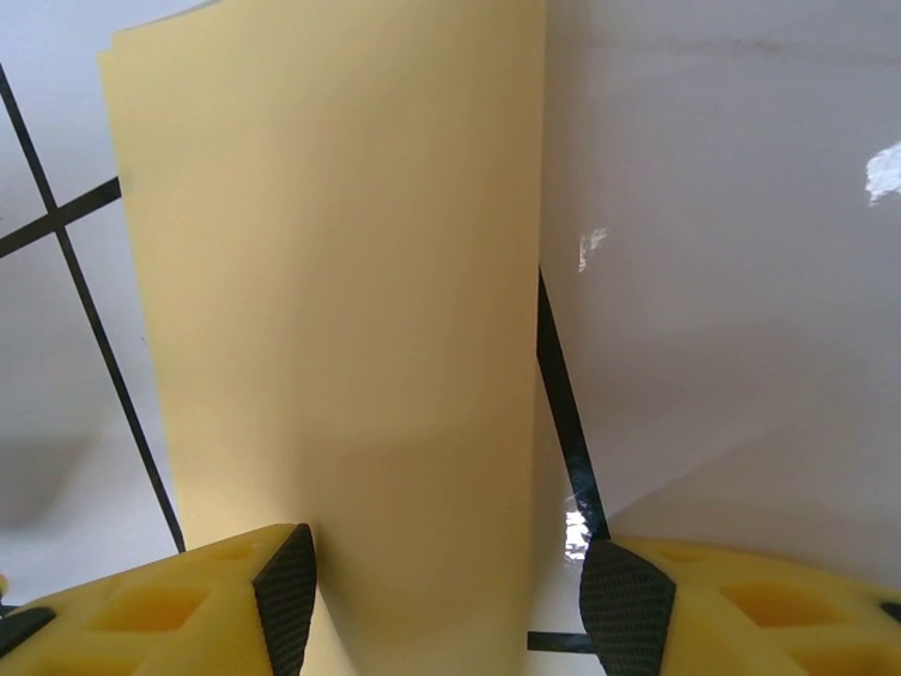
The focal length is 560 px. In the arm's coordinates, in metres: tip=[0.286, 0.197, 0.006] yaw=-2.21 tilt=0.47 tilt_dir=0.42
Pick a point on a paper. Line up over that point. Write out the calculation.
Paper: at (330, 158)
Spot straight below the gripper: (466, 544)
Error right in the image ≈ -0.022 m
Error up in the image ≈ 0.063 m
Image right, in the arm's axes = (cos(yaw), sin(yaw)) = (cos(-2.21), sin(-2.21)) = (-0.597, -0.803)
Image up, in the arm's axes = (-sin(yaw), cos(yaw)) = (0.803, -0.597)
Move = error right × image right + error up × image up = -0.022 × (-0.597, -0.803) + 0.063 × (0.803, -0.597) = (0.064, -0.020) m
Goal = tip + move = (0.286, 0.197) + (0.064, -0.020) = (0.350, 0.177) m
Distance to move = √(0.064² + (-0.020)²) = 0.067 m
Lined up before moving (within 0.02 m)? 0.067 ≥ 0.02, so no
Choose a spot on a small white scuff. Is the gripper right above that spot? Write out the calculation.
Small white scuff: at (589, 242)
Spot straight below the gripper: (466, 544)
Error right in the image ≈ 0.019 m
Error up in the image ≈ 0.050 m
Image right, in the arm's axes = (cos(yaw), sin(yaw)) = (cos(-2.21), sin(-2.21)) = (-0.597, -0.803)
Image up, in the arm's axes = (-sin(yaw), cos(yaw)) = (0.803, -0.597)
Move = error right × image right + error up × image up = 0.019 × (-0.597, -0.803) + 0.050 × (0.803, -0.597) = (0.029, -0.045) m
Goal = tip + move = (0.286, 0.197) + (0.029, -0.045) = (0.315, 0.152) m
Distance to move = √(0.029² + (-0.045)²) = 0.054 m
Lined up (within 0.02 m)? 0.054 ≥ 0.02, so no
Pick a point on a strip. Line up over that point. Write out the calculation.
Strip: at (552, 362)
Spot straight below the gripper: (466, 544)
Error right in the image ≈ 0.013 m
Error up in the image ≈ 0.032 m
Image right, in the arm's axes = (cos(yaw), sin(yaw)) = (cos(-2.21), sin(-2.21)) = (-0.597, -0.803)
Image up, in the arm's axes = (-sin(yaw), cos(yaw)) = (0.803, -0.597)
Move = error right × image right + error up × image up = 0.013 × (-0.597, -0.803) + 0.032 × (0.803, -0.597) = (0.018, -0.030) m
Goal = tip + move = (0.286, 0.197) + (0.018, -0.030) = (0.304, 0.167) m
Distance to move = √(0.018² + (-0.030)²) = 0.035 m
Lined up before moving (within 0.02 m)? 0.035 ≥ 0.02, so no
